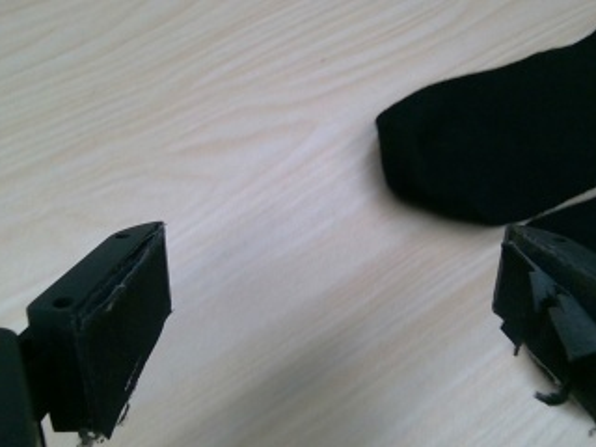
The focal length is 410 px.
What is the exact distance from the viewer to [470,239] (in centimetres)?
17.9

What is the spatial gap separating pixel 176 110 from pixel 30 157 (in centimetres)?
7.2

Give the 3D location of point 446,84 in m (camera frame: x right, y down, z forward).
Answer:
(0.078, -0.073, 0.213)

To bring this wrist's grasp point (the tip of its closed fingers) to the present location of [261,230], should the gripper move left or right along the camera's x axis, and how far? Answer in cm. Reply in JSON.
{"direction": "left", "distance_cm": 2.5}

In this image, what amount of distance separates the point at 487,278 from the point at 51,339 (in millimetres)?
161

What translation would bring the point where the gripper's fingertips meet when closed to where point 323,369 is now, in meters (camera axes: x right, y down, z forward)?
(0.000, 0.048, 0.041)

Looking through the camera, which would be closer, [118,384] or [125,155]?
[118,384]

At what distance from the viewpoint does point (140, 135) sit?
19.9cm

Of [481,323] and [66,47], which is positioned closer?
[481,323]

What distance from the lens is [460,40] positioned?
0.234 meters

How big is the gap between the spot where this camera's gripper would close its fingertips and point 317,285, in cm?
5.8

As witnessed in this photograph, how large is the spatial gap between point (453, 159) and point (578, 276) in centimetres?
13.0

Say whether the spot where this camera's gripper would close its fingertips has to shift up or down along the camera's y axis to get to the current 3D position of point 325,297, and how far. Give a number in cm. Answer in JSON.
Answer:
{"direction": "down", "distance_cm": 2.3}

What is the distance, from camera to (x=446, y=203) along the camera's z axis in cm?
18.2

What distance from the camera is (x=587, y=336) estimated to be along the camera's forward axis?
0.069m

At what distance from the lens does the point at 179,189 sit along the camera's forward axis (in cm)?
18.7

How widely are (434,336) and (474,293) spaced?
0.026m

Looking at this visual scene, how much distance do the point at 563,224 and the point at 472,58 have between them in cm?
10.7

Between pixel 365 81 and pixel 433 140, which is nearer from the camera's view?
pixel 433 140

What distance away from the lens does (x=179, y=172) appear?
7.50 inches

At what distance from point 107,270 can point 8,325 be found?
0.119 metres

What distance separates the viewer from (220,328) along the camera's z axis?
0.524ft

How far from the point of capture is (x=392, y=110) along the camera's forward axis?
0.204m

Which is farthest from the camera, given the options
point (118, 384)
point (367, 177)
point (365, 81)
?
point (365, 81)

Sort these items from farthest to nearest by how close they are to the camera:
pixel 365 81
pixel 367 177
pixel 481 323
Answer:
pixel 365 81 > pixel 367 177 > pixel 481 323

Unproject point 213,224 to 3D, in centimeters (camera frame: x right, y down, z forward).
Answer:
(-3.8, 0.0, 17.9)

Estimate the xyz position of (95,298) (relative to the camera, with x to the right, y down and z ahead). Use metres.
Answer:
(-0.034, 0.013, 0.068)
